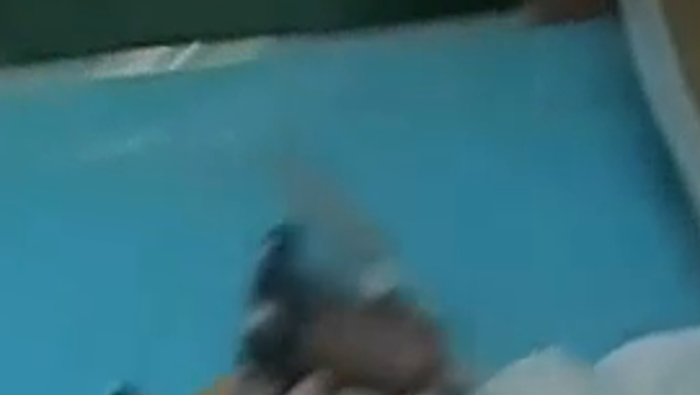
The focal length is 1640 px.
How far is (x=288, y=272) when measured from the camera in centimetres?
39.0

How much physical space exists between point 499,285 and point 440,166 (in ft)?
0.149

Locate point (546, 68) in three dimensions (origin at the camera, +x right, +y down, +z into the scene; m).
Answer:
(0.058, -0.038, 0.489)

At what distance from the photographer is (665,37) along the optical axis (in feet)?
1.420

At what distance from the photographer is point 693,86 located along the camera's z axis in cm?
41.9

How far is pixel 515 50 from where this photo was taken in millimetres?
497

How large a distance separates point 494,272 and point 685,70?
0.241 feet

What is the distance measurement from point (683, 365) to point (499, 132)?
0.404ft

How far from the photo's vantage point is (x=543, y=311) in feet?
1.416

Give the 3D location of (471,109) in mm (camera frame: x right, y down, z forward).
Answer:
(35, -26, 481)

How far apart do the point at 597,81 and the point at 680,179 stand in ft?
0.241

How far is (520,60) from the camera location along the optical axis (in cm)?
49.3

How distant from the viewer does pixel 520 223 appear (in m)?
0.452

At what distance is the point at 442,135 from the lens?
0.476m

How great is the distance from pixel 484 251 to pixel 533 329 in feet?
0.099

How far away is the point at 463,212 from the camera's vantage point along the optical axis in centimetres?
45.6

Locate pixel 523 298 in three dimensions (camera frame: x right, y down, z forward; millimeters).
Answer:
(46, 27, 436)
